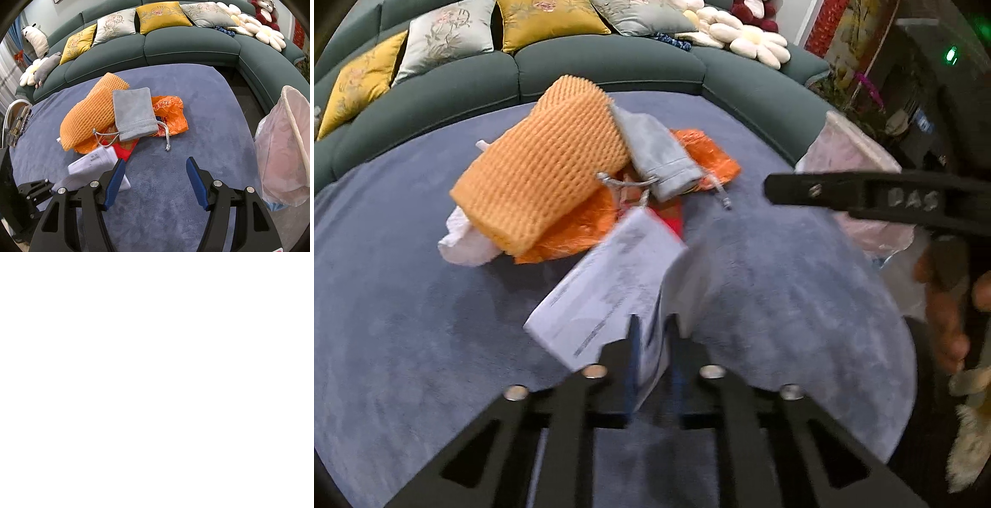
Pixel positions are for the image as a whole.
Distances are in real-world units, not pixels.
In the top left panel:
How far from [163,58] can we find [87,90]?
1.843 ft

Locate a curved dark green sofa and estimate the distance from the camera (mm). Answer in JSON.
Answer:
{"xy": [185, 48], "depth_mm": 624}

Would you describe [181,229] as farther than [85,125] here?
No

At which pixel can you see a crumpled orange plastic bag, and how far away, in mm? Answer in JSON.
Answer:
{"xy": [170, 114], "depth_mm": 215}

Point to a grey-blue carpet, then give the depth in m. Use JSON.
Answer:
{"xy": [203, 120], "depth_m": 0.218}

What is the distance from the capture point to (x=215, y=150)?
18.6cm

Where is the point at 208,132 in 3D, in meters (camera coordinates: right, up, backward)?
(0.096, -0.004, -0.204)

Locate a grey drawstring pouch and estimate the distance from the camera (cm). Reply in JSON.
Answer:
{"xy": [134, 114], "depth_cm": 20.6}

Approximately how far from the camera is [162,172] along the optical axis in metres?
0.18

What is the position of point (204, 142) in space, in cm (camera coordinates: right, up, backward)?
(8.5, -2.1, -19.6)

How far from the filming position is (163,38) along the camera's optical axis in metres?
0.63

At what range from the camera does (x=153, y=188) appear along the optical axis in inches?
6.79

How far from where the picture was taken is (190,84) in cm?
27.5

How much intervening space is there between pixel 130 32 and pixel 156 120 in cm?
98.2

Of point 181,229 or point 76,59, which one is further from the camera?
point 76,59

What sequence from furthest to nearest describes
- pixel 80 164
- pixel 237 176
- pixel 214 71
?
pixel 214 71
pixel 80 164
pixel 237 176

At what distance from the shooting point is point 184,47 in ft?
2.03

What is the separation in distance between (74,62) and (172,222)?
3.964 ft

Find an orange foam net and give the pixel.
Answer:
[91, 114]

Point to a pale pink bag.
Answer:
[284,155]

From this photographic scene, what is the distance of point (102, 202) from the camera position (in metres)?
0.06

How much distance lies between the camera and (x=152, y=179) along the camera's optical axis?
18.0 cm

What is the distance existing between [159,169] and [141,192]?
4.7 cm
